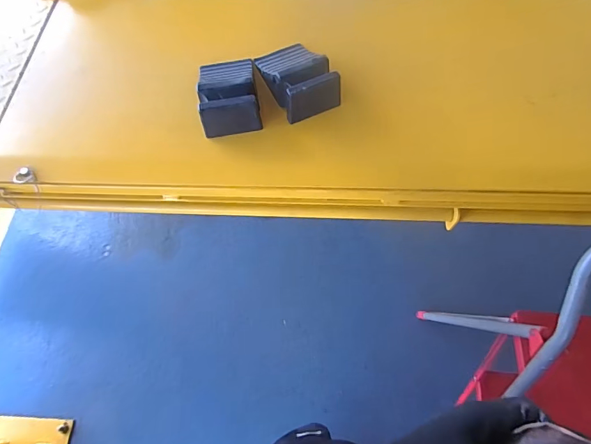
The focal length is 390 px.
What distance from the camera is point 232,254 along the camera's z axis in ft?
5.400

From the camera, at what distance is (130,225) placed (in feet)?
5.578

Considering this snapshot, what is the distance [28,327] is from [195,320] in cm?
67.1

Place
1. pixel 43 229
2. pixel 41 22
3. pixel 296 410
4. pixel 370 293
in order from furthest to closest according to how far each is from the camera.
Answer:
pixel 43 229
pixel 370 293
pixel 296 410
pixel 41 22

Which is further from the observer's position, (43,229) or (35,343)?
(43,229)

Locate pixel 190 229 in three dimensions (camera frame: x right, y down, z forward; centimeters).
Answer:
(-45.7, 3.1, 168.5)

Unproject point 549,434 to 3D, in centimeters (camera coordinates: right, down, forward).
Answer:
(20.1, 16.8, 30.7)

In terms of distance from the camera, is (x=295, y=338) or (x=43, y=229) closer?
(x=295, y=338)

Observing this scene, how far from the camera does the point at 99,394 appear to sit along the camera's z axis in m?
1.436

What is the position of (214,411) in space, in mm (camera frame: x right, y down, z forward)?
(-298, 694, 1428)

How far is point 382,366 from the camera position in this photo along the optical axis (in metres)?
1.459

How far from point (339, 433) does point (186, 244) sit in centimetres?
94.8

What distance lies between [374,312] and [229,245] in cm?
65.7

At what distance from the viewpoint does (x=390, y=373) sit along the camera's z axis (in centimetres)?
144.7

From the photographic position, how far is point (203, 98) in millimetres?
629

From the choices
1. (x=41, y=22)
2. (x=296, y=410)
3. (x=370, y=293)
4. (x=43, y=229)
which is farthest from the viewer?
(x=43, y=229)

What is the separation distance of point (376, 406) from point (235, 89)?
4.086 feet

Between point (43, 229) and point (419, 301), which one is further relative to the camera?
point (43, 229)

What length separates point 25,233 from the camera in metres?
1.725

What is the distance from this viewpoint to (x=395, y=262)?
5.005 ft

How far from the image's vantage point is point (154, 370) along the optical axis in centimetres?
148.1

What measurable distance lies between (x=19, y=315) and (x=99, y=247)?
39.7cm

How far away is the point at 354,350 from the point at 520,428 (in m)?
1.203
